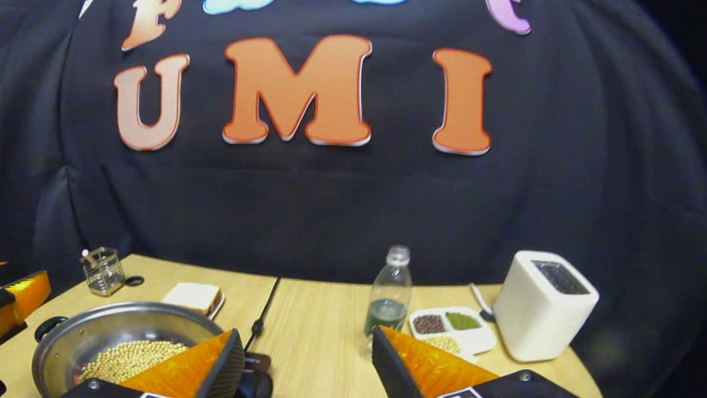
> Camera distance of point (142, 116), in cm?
57.4 cm.
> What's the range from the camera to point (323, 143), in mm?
647 mm.
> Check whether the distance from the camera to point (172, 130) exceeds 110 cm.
No.
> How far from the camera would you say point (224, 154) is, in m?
0.638 m.
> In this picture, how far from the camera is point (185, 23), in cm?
52.6 cm.
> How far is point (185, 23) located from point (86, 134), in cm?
47.3 cm.
